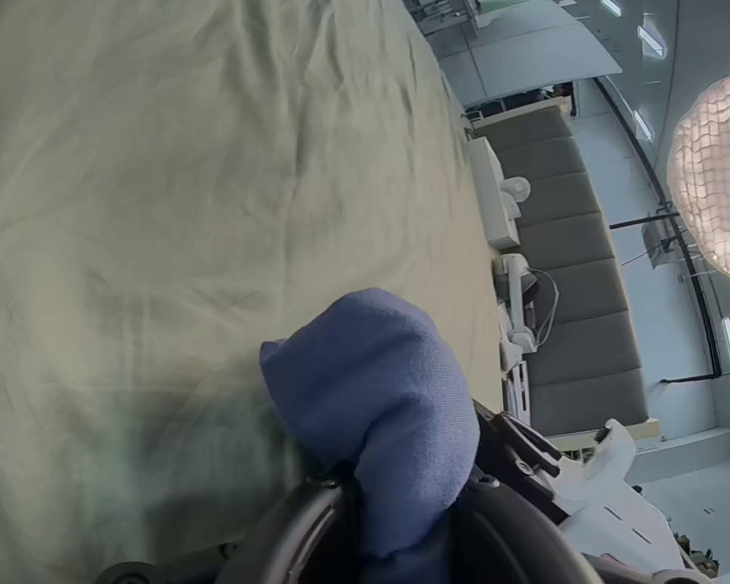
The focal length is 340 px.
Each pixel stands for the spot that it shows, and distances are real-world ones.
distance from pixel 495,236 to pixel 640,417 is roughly 24.7 inches
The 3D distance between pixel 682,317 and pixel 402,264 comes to 249.1 inches.
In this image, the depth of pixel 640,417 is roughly 24.8 inches.
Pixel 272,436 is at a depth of 5.2 inches.
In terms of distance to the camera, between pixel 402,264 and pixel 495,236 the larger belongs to pixel 495,236.
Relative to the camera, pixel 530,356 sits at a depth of 32.9 inches.
